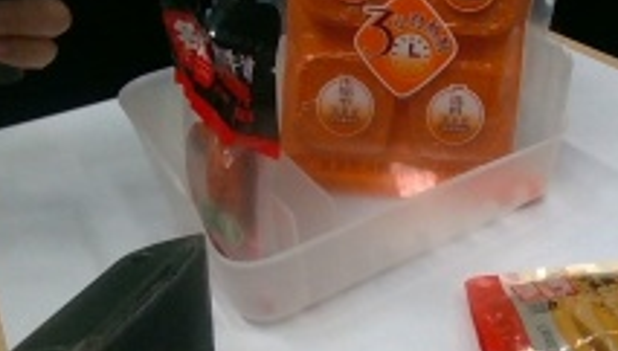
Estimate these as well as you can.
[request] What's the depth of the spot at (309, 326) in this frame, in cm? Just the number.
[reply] 32.6
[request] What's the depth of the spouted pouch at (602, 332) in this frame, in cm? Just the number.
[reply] 27.2
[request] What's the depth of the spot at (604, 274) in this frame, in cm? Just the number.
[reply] 31.1
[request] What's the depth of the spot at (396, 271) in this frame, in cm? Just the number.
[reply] 35.3
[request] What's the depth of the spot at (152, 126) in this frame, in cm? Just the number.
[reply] 38.2
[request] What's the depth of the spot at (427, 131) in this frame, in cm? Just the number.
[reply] 39.3
